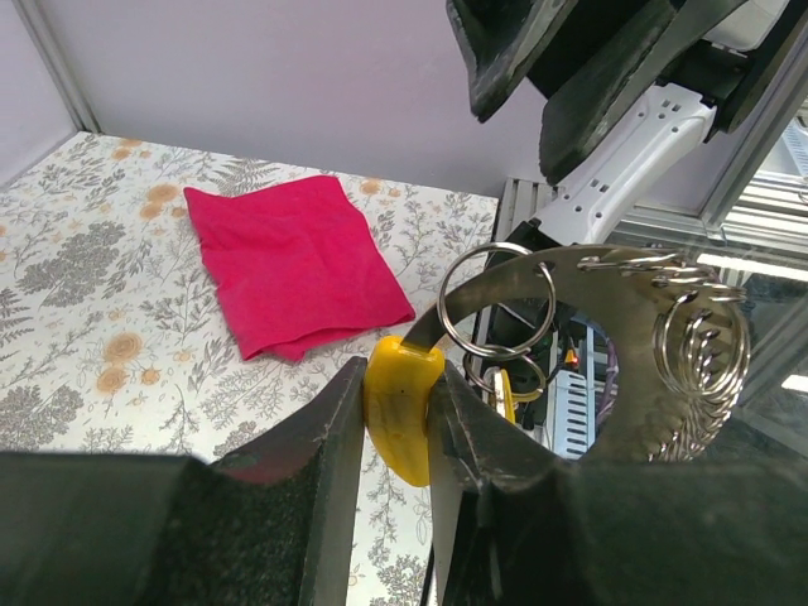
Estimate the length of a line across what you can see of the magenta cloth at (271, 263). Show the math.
Physical size ≈ 19.8 cm
Edge pixels: (216, 283), (367, 229)
Size in the image = sqrt((367 - 216)^2 + (283 - 229)^2) = 160 px
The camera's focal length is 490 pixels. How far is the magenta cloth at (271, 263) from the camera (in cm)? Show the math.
Depth = focal length * physical size / size in the image = 490 * 19.8 / 160 = 60.6 cm
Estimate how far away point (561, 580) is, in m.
0.039
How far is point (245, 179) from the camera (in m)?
0.733
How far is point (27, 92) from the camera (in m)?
0.743
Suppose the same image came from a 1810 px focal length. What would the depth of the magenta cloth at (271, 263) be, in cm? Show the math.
Depth = focal length * physical size / size in the image = 1810 * 19.8 / 160 = 224.0 cm
